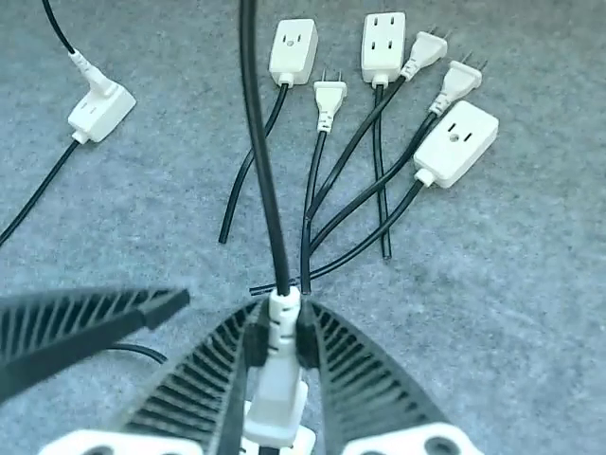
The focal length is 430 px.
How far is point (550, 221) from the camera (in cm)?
24.8
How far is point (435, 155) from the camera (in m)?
0.260
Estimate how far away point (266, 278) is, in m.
0.269
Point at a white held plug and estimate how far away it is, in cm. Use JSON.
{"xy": [277, 379], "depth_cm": 12.4}
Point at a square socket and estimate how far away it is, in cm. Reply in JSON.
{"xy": [455, 142], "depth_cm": 25.9}
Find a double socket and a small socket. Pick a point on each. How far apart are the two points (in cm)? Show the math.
Double socket: pixel (383, 45), depth ≈ 29.9 cm
Small socket: pixel (293, 49), depth ≈ 31.9 cm
Gap in the image plane ≈ 6.4 cm
Depth gap = 31.9 - 29.9 = 2.0 cm
Total distance = √(gap in the image plane² + depth gap²) = √(6.4² + 2.0²) = 6.7 cm
